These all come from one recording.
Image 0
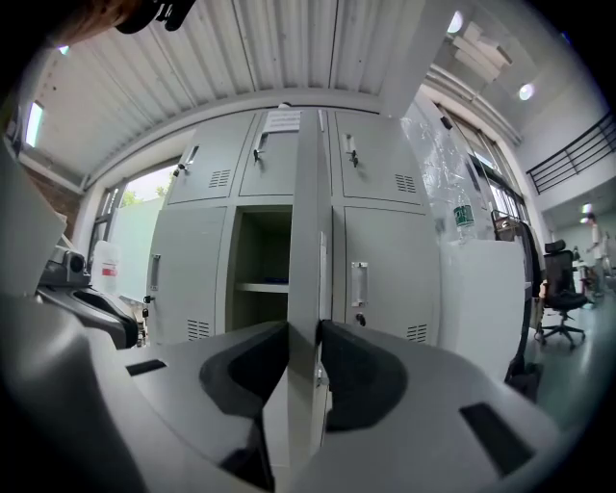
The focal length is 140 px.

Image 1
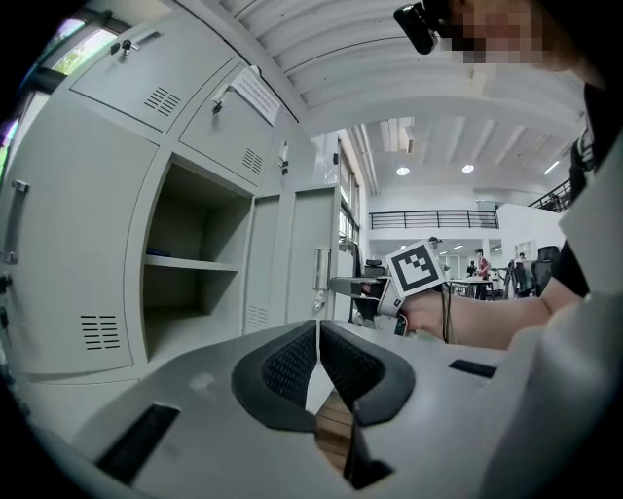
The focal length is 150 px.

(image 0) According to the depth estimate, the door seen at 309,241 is 11 cm from the camera.
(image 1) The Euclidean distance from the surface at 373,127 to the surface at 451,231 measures 483 cm.
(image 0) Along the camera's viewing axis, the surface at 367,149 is 41 cm out.
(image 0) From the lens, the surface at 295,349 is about 10 cm away.
